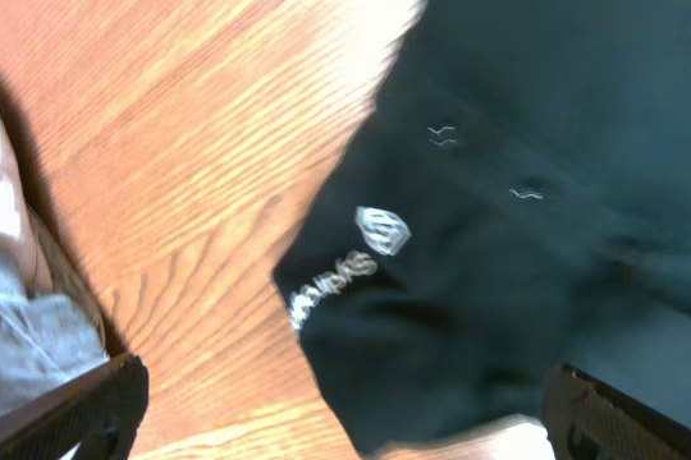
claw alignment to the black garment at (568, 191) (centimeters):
right by 10.4 and up by 0.4
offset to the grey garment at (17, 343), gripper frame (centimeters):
left by 19.3, down by 9.4 and forward by 11.7
